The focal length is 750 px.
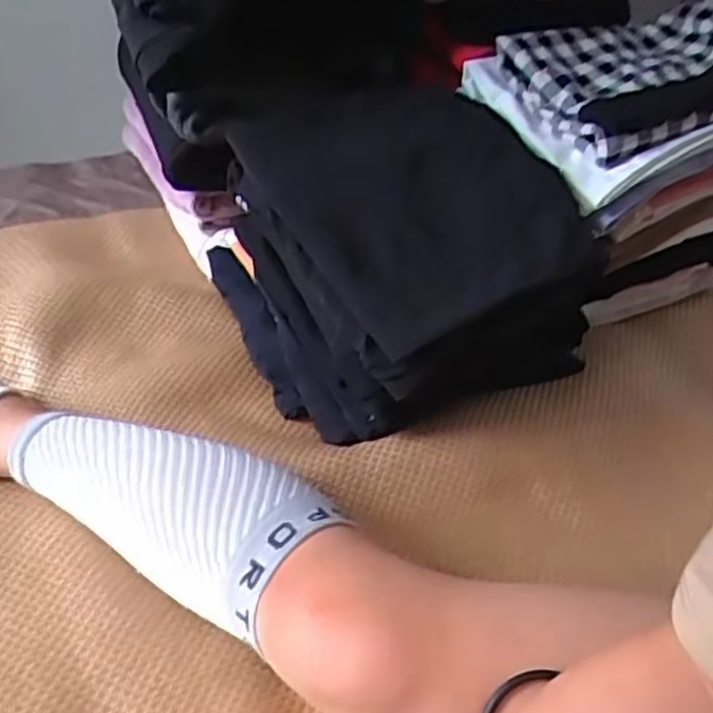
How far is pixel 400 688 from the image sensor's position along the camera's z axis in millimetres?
380

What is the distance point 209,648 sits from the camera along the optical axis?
485 millimetres

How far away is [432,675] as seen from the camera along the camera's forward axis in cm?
38.2

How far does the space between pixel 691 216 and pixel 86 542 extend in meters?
0.57

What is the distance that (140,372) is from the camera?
66.5 centimetres

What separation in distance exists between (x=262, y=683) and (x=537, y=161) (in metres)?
0.45

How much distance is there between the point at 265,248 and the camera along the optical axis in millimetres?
626

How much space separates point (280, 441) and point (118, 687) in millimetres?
219

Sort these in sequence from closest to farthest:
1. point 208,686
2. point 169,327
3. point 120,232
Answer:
1. point 208,686
2. point 169,327
3. point 120,232

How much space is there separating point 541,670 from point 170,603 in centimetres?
24.9

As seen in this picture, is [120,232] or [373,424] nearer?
[373,424]

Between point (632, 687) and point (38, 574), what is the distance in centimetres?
38.5

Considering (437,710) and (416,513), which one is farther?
(416,513)

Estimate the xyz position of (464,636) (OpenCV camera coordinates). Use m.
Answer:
(0.057, 0.148, 0.396)

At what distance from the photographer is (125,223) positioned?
830 mm

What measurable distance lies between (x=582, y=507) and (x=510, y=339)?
0.15 metres

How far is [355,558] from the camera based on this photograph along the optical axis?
44.2 centimetres

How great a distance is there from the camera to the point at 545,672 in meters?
0.38

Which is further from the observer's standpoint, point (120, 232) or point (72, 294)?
point (120, 232)

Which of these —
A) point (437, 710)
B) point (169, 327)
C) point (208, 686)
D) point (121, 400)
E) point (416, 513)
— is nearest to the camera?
point (437, 710)

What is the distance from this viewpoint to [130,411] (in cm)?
63.0

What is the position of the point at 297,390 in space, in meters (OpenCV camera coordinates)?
(-0.050, 0.029, 0.642)

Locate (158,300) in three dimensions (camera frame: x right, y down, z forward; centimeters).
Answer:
(-19.3, -5.4, 72.9)
